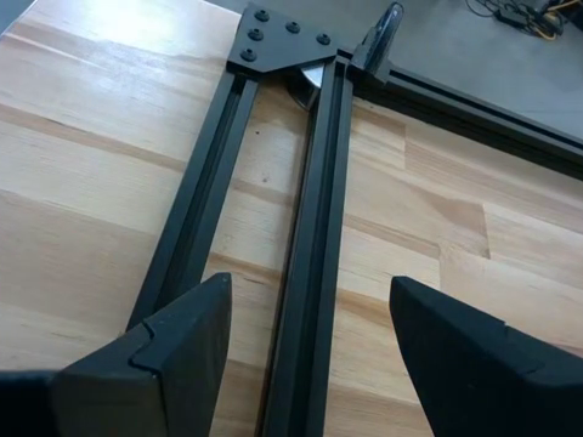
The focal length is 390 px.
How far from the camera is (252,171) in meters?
0.224

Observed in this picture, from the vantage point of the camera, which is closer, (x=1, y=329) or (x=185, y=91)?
(x=1, y=329)

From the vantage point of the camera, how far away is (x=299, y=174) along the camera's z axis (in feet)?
0.771

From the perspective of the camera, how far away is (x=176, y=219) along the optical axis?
181mm

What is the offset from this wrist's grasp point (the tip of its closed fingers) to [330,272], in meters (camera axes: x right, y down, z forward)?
(0.013, 0.006, 0.085)

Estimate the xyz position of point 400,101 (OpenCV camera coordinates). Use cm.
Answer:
(8.3, -8.9, 30.4)

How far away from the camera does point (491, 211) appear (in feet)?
0.907

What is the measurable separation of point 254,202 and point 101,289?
0.088 meters

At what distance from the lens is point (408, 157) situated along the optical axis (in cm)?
27.9

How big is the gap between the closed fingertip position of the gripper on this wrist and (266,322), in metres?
0.082

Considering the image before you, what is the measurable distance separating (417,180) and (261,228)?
122mm

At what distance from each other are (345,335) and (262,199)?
0.084m

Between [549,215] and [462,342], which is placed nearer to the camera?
[462,342]

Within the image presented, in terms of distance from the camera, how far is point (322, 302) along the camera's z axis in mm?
185

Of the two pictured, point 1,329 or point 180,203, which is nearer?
point 1,329

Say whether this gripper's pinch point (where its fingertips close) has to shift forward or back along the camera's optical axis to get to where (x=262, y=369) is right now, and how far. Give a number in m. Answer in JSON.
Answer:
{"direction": "forward", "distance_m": 0.065}

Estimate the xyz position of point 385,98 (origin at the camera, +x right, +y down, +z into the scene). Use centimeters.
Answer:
(7.1, -9.1, 30.1)

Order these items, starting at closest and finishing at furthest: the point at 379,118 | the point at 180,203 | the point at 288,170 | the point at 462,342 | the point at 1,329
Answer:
the point at 462,342 → the point at 1,329 → the point at 180,203 → the point at 288,170 → the point at 379,118

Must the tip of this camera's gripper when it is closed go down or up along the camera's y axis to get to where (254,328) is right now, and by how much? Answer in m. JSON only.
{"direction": "down", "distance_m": 0.031}

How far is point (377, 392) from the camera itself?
19.0 centimetres

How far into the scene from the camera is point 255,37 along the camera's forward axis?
25.9 cm

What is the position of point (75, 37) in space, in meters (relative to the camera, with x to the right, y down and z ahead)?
(-0.130, -0.110, 0.231)

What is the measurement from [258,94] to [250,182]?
73 millimetres

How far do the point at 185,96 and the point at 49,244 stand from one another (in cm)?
11.5

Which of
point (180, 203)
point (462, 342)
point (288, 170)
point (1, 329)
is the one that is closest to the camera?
point (462, 342)

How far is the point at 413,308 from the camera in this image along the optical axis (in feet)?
0.305

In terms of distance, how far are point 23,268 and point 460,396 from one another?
170mm
